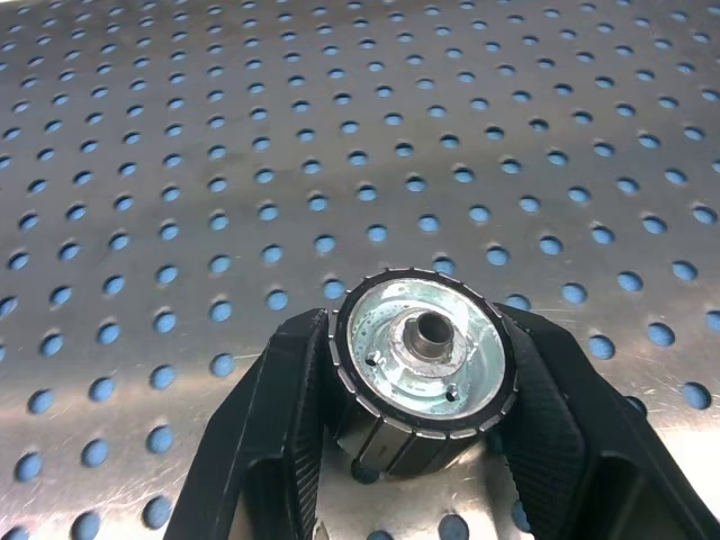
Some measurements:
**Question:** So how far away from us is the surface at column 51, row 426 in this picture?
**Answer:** Roughly 10.7 centimetres from the viewpoint.

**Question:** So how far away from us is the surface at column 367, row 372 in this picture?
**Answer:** Roughly 8.2 centimetres from the viewpoint.

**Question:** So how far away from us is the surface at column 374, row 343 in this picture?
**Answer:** Roughly 8.5 centimetres from the viewpoint.

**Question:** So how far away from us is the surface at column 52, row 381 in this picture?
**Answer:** Roughly 11.3 centimetres from the viewpoint.

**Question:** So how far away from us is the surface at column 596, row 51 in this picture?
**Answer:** Roughly 18.2 centimetres from the viewpoint.

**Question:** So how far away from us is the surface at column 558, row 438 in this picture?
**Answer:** Roughly 6.6 centimetres from the viewpoint.

